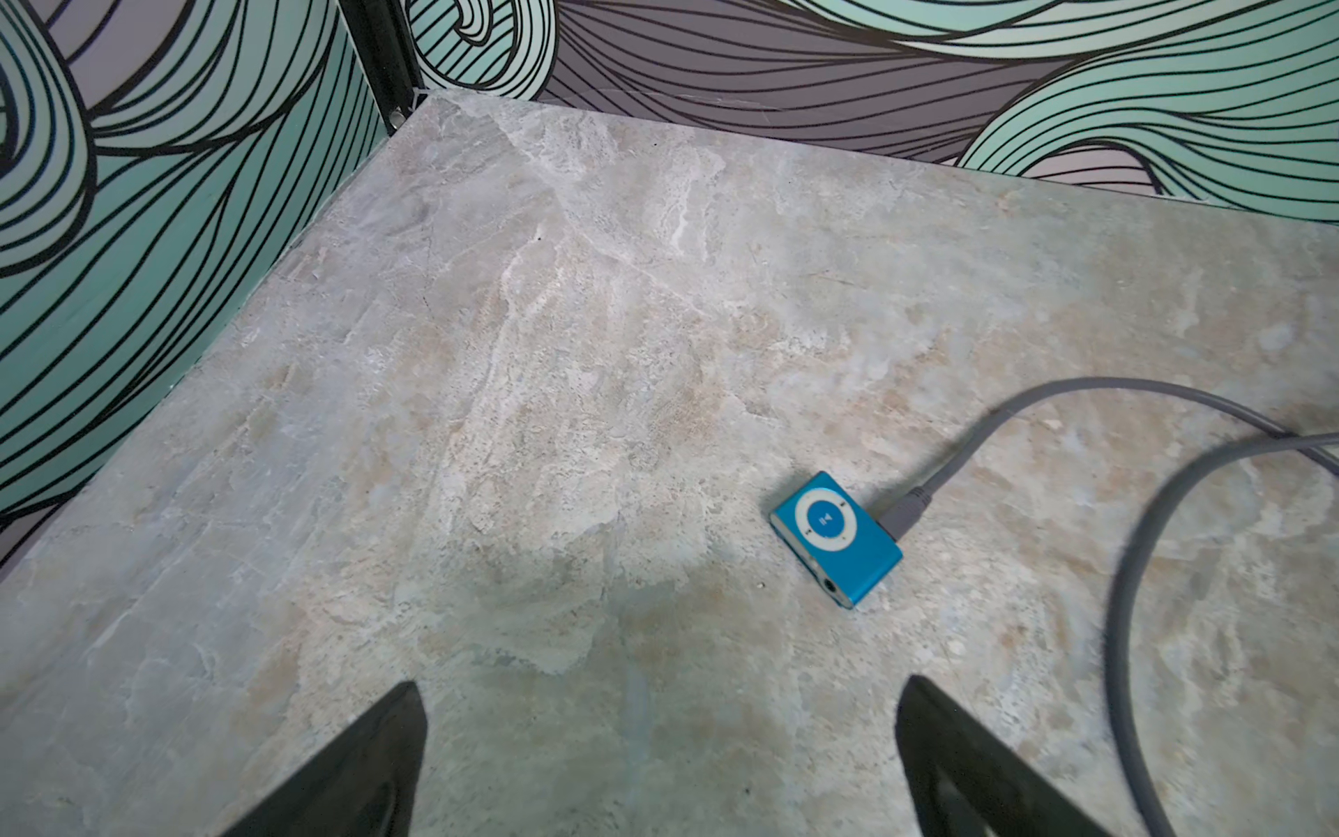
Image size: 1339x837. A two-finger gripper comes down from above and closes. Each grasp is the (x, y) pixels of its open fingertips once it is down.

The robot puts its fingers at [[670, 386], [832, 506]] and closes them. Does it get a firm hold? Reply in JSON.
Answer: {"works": false, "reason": "finger_hits_object"}

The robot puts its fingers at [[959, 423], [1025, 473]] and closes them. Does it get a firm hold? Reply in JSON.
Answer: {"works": false, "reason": "slips"}

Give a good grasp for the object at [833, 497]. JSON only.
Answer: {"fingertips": [[882, 474], [947, 534]]}

